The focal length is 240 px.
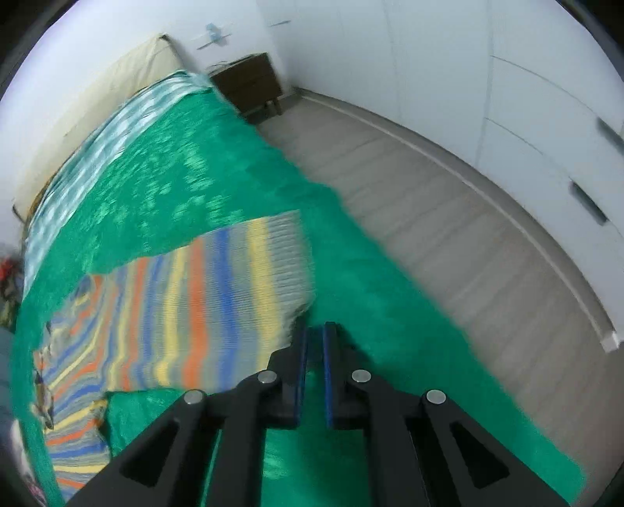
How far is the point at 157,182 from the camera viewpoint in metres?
0.273

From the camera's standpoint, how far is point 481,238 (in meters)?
0.612

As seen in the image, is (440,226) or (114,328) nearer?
(114,328)

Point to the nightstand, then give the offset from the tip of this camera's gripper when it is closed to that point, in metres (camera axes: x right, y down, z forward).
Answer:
(249, 84), offset (-0.378, -1.090, 0.915)

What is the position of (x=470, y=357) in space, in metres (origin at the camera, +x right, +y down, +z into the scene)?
(0.081, 0.047, 0.100)

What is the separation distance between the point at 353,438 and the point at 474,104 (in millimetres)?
801

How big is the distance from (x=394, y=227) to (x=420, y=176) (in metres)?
0.252

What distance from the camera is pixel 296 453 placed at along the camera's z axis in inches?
3.75

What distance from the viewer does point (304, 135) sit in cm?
110.4

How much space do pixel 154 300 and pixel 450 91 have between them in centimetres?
85.8

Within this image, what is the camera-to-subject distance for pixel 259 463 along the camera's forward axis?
45 mm

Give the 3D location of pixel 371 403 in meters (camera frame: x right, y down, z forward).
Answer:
(0.017, 0.041, 0.063)

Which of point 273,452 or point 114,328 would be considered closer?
point 273,452

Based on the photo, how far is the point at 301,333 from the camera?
106mm

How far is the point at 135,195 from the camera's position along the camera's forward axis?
0.965ft

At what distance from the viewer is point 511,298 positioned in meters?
0.508

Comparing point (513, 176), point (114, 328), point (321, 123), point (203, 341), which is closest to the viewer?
point (203, 341)

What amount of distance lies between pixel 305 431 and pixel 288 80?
1.857 metres
